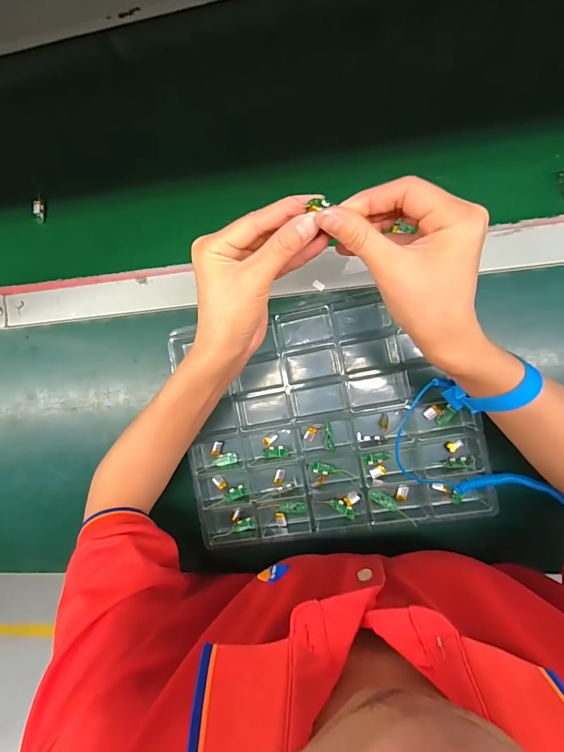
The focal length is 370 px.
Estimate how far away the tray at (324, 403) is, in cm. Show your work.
Edges: (189, 452), (489, 454)
True size ≈ 31.1 cm
Size in pixels = √((489 − 189)² + (454 − 452)²) = 300 px
Distance from the camera = focal length × true size ÷ size in pixels = 370 × 31.1 ÷ 300 = 38.4 cm
